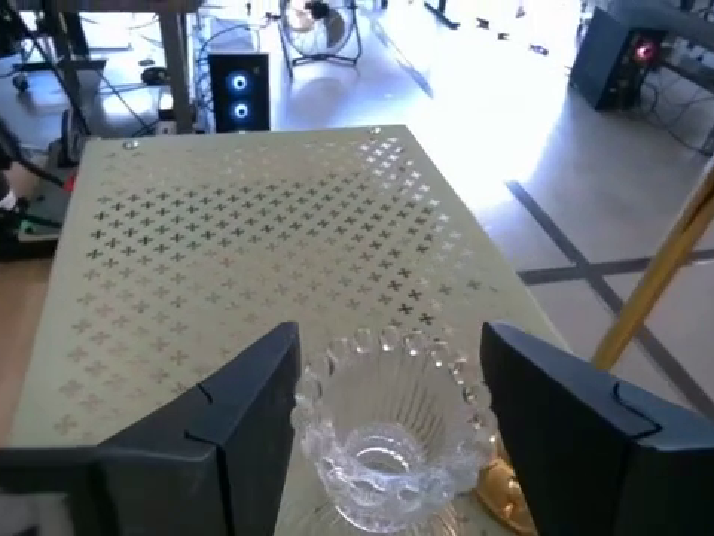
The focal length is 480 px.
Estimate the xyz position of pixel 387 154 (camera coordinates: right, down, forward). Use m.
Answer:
(0.021, -0.080, 0.339)

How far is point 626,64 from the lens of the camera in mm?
2825

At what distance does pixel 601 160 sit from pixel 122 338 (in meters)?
2.714

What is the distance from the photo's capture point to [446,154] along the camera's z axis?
2.391 m

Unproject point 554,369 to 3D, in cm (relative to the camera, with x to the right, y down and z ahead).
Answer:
(3.3, 1.7, 8.1)

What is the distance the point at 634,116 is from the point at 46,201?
129.18 inches

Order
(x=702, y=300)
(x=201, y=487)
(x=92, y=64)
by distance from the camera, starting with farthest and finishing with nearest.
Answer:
(x=92, y=64) → (x=702, y=300) → (x=201, y=487)

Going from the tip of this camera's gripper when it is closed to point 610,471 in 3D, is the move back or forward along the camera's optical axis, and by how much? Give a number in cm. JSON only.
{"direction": "back", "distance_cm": 4.4}

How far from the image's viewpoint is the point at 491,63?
345.9cm

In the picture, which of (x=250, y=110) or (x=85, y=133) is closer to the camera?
(x=85, y=133)

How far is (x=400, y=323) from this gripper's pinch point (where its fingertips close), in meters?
0.116

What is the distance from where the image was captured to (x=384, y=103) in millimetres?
2767

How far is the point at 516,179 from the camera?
7.408 ft

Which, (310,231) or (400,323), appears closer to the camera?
(400,323)

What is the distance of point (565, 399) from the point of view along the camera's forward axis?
74 mm

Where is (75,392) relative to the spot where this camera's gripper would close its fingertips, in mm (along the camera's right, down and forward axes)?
(-118, 30, 75)

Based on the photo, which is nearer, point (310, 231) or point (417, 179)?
point (310, 231)

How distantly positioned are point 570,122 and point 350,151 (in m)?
2.865

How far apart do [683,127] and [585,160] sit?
854 millimetres

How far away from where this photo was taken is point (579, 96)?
3.119 meters

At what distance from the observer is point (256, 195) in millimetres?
291

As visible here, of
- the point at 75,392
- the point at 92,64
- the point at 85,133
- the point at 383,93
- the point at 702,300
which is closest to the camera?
the point at 75,392

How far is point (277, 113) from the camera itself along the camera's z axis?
254.1 cm

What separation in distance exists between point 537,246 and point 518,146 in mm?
834

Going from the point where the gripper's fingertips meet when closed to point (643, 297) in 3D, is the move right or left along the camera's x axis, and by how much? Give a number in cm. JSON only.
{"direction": "right", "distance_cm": 6.4}

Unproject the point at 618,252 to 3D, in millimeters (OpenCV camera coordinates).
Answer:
(1029, -62, 1899)

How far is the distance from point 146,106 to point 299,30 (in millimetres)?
1382
